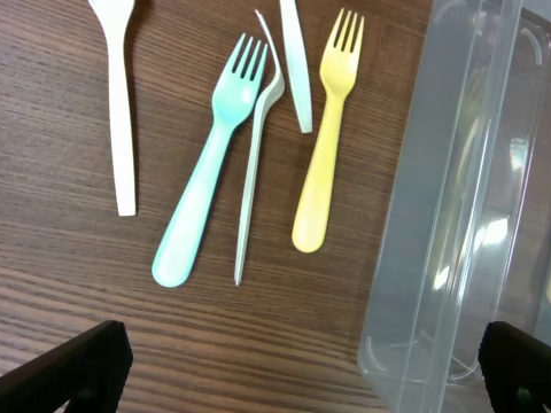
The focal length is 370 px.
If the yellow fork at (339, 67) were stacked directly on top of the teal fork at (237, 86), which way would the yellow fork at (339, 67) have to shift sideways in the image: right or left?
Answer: Left.
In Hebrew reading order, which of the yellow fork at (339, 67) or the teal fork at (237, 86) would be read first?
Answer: The yellow fork.
